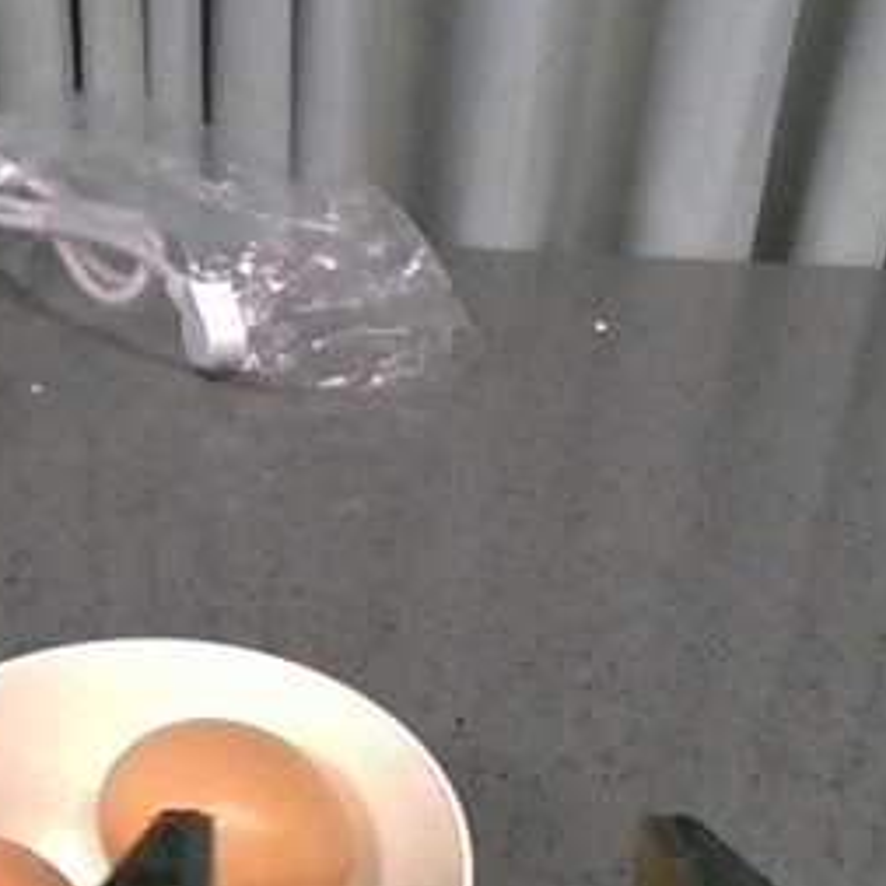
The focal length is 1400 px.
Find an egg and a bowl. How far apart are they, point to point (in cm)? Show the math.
Egg: at (239, 775), depth ≈ 26.9 cm
Bowl: at (8, 751), depth ≈ 28.7 cm
Offset across the image ≈ 4.8 cm
Depth offset = 28.7 − 26.9 = 1.8 cm
Straight-line distance = √(offset across the image² + depth offset²) = √(4.8² + 1.8²) = 5.1 cm
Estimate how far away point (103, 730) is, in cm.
29.6
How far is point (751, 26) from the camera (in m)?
0.593
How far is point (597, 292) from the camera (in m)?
0.618
